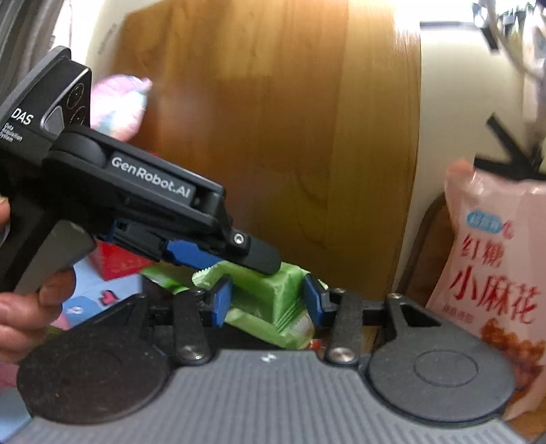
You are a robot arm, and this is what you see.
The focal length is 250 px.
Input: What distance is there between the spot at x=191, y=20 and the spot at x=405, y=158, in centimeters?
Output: 43.4 centimeters
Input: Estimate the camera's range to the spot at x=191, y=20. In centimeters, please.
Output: 35.3 centimeters
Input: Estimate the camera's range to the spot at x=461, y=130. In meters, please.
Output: 0.219 meters
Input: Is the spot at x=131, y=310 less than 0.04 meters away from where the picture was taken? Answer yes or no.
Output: no
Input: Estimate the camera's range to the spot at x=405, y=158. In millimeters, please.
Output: 238 millimeters
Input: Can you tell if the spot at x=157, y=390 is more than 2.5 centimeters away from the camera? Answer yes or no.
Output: yes
